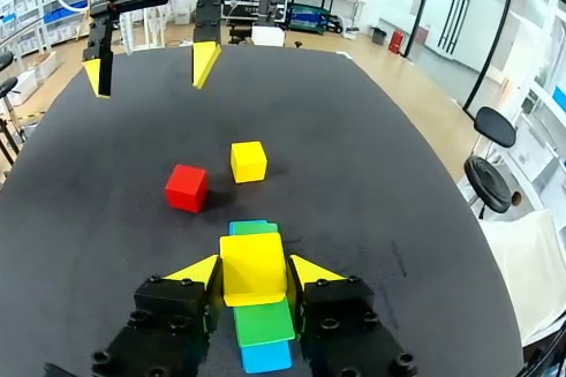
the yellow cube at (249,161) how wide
3.5 centimetres
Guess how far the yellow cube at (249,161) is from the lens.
23.7 centimetres
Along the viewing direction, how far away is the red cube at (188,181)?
21.0 centimetres
